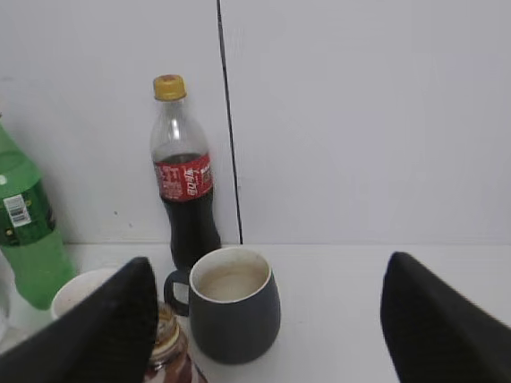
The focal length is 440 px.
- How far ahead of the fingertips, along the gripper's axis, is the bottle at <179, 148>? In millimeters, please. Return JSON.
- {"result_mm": 322}
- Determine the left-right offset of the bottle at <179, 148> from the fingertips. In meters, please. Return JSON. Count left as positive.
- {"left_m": 0.086}
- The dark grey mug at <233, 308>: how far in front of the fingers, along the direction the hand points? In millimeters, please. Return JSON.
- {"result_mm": 202}
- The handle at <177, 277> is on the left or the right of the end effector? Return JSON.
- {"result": "left"}
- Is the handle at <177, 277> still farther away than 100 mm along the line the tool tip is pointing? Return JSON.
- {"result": true}
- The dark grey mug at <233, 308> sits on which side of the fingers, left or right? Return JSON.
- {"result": "left"}
